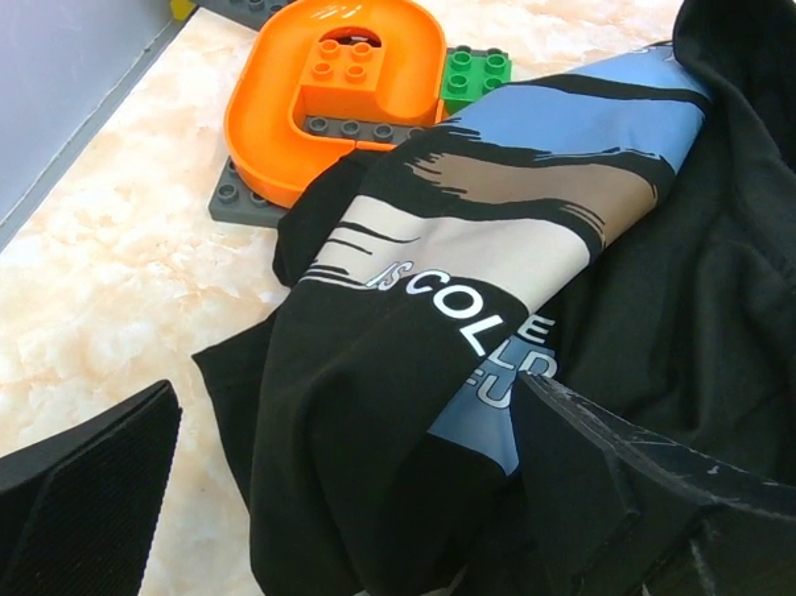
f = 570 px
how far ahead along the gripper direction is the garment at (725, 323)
2.1 cm
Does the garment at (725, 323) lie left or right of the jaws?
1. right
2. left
1. right
